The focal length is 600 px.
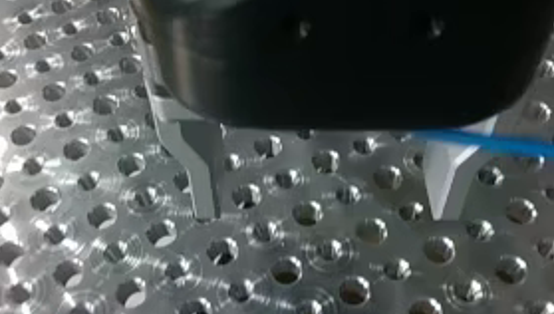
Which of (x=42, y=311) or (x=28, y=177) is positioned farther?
(x=28, y=177)

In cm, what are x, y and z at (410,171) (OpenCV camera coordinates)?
(4.2, 0.5, 19.1)

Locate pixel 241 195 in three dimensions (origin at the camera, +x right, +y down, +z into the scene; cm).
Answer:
(-1.1, 1.2, 19.3)

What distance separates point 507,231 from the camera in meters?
0.178

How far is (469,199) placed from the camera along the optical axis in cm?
18.4

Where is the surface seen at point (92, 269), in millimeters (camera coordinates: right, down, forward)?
(-55, 33, 178)

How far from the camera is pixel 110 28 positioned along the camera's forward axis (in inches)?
9.22

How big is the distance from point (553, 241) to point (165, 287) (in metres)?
0.114

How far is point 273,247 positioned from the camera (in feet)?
0.587

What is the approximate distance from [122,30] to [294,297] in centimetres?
12.6

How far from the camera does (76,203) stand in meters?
0.191

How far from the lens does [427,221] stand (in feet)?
0.594

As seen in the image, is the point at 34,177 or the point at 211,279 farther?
the point at 34,177

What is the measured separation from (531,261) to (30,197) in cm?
15.4

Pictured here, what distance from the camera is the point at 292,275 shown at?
0.575 feet

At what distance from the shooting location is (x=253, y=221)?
0.184 meters

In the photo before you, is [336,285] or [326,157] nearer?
[336,285]

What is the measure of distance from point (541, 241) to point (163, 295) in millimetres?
111

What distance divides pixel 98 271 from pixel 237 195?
4.8 centimetres

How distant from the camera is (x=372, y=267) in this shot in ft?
0.570

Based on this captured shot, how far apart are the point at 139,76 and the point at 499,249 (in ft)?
0.443
